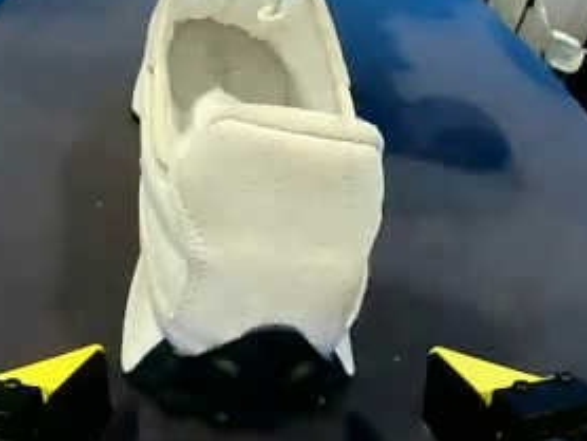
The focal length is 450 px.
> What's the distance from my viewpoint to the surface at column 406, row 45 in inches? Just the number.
16.1
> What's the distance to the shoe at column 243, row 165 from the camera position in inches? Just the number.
3.5
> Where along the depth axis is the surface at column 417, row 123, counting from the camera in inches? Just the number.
12.4
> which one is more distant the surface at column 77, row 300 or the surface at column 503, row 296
surface at column 503, row 296
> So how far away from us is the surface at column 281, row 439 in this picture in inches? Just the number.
6.2
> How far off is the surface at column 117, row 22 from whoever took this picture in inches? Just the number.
13.8
